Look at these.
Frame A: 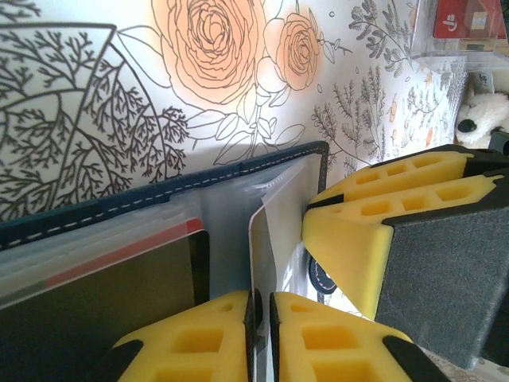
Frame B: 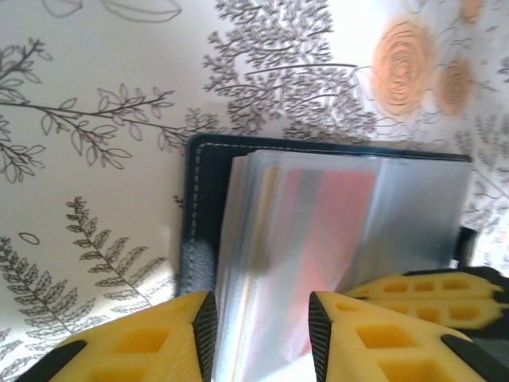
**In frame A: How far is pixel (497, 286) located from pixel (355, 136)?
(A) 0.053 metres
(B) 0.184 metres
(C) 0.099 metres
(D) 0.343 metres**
(C) 0.099 metres

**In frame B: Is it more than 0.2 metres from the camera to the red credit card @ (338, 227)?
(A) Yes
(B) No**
(B) No

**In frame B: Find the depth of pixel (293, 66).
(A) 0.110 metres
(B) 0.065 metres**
(A) 0.110 metres

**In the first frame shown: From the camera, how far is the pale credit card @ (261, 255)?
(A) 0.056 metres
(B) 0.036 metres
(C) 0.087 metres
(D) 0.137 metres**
(C) 0.087 metres

